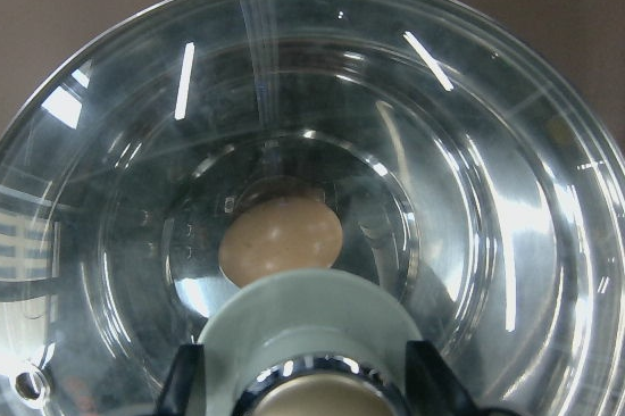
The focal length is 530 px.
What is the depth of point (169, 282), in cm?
27.0
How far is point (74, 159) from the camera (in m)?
0.20
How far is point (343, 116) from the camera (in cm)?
25.1
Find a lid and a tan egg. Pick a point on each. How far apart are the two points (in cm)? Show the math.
Lid: pixel (368, 96), depth ≈ 23.7 cm
Tan egg: pixel (292, 232), depth ≈ 24.5 cm
Offset across the image ≈ 7.1 cm
Depth offset = 24.5 − 23.7 = 0.8 cm
Total distance = √(offset across the image² + depth offset²) = √(7.1² + 0.8²) = 7.1 cm
